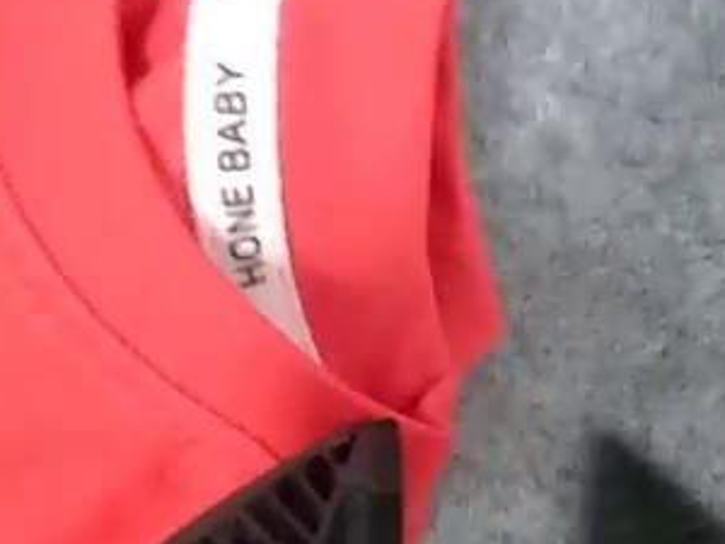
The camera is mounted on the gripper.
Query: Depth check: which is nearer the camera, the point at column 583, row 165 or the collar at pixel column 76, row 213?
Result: The collar at pixel column 76, row 213
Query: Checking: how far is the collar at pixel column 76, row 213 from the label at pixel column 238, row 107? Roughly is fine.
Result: 2 centimeters
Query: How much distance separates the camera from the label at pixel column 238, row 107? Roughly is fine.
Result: 14 centimeters
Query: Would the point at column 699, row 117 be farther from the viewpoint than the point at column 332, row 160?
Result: Yes
